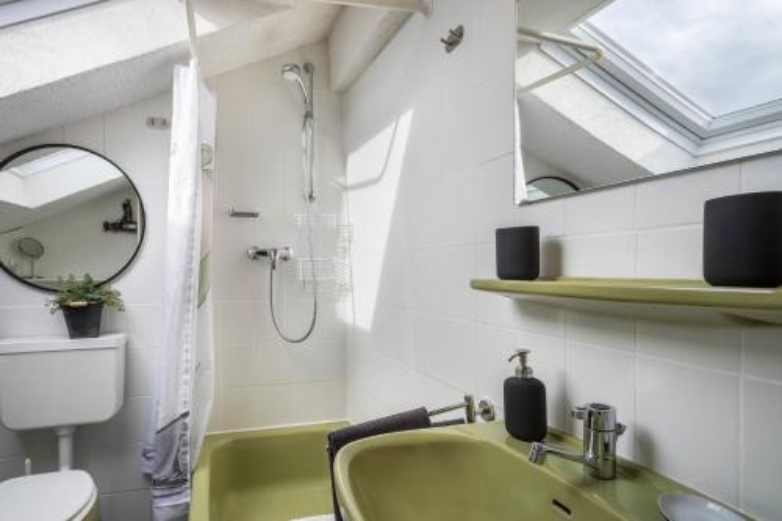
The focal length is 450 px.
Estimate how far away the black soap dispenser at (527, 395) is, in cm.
93.4
